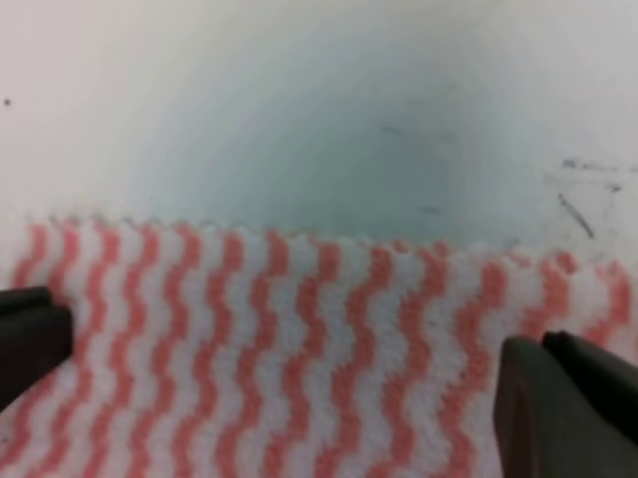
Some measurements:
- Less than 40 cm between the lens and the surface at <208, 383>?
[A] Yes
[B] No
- [A] Yes
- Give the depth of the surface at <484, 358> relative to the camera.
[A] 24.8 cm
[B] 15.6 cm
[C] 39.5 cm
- [B] 15.6 cm
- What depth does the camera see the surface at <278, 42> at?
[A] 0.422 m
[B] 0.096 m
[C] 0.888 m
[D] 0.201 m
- [D] 0.201 m
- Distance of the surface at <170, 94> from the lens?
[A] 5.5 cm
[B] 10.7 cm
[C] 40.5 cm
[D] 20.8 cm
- [D] 20.8 cm
